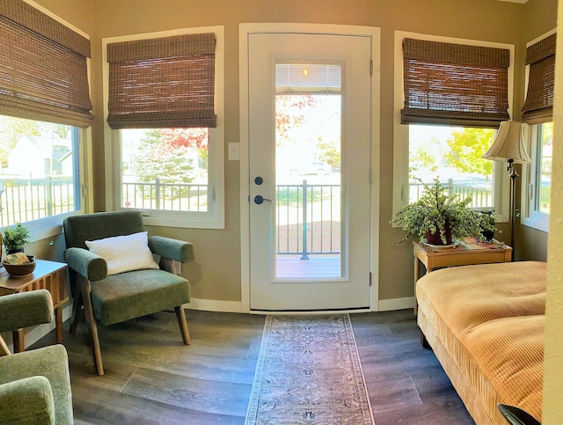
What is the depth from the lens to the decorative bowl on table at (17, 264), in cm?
192.0
